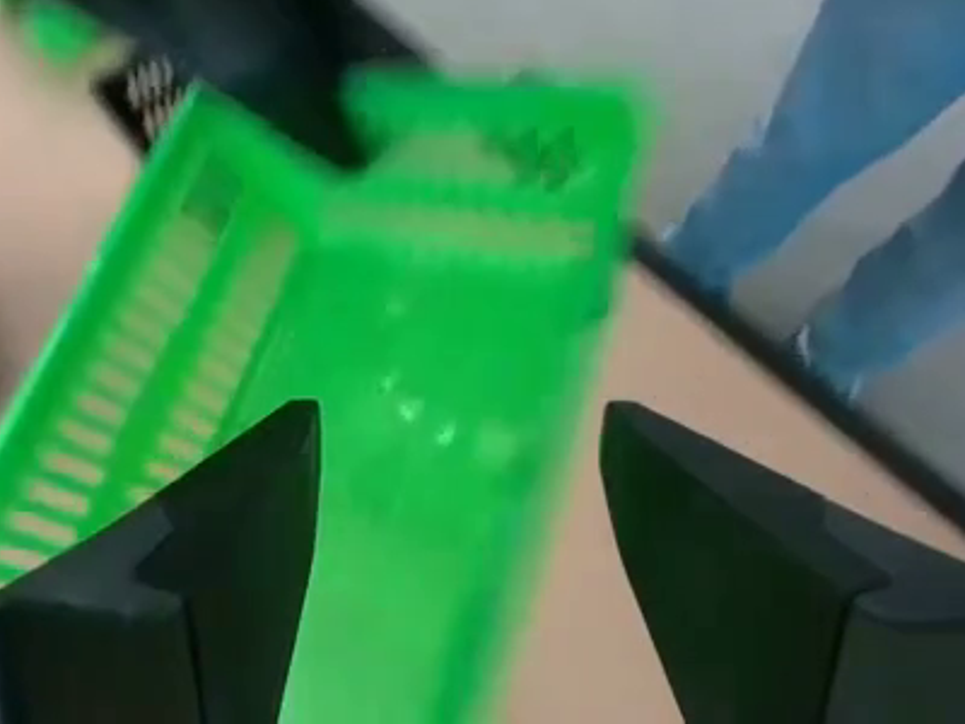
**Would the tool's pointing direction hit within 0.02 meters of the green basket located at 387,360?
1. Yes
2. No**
2

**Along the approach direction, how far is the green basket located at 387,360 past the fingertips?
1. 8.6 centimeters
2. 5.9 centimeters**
1

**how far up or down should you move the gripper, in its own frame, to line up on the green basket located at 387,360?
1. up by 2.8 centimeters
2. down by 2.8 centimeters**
2

